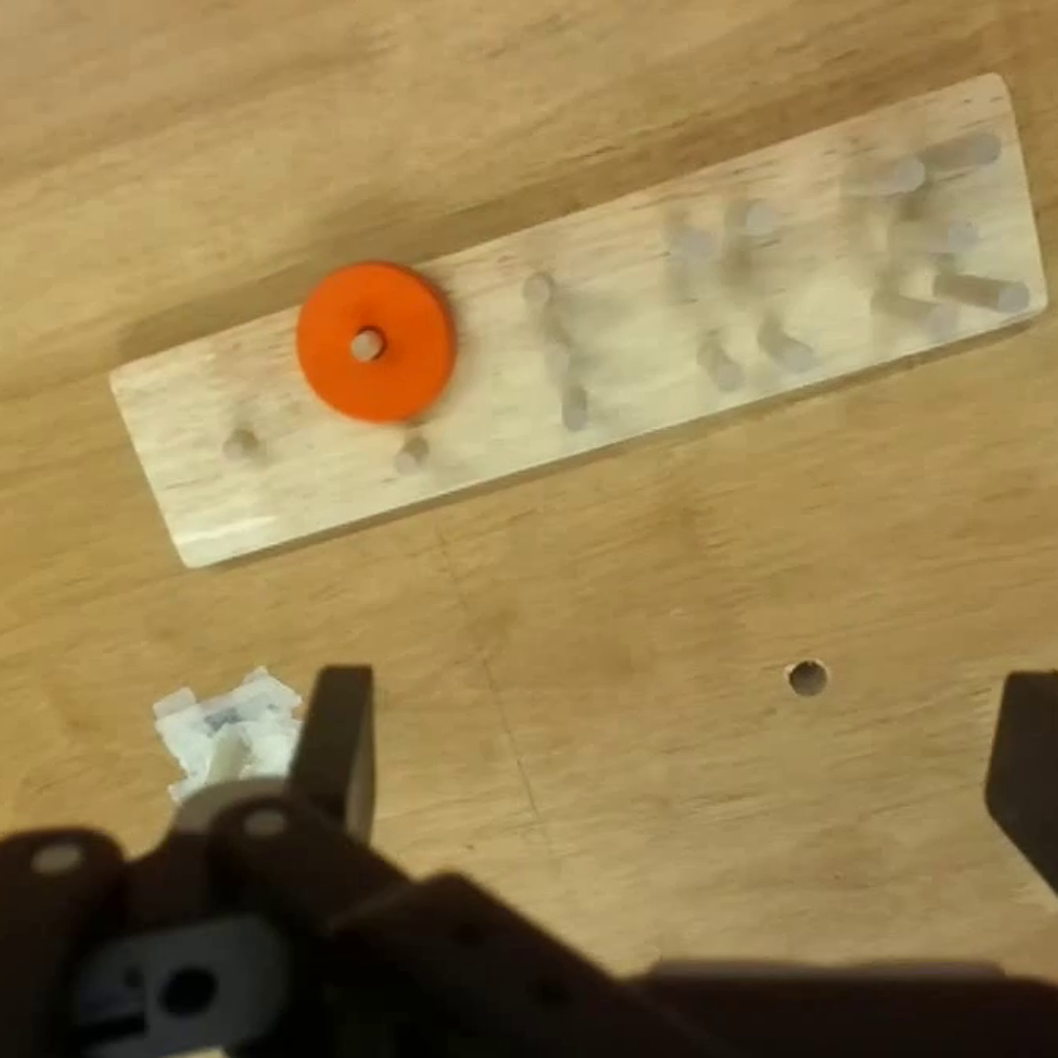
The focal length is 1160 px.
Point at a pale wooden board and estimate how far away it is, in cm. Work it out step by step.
Position in the image: (296, 500)
Opposite edges: (141, 464), (1030, 192)
Apparent size = √((1030 - 141)² + (464 - 192)²) = 930 px
Actual size ≈ 21.2 cm
Depth = focal length × actual size / apparent size = 1160 × 21.2 / 930 = 26.4 cm
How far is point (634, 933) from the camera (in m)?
0.331
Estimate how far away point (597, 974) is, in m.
0.088
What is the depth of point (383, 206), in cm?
27.9
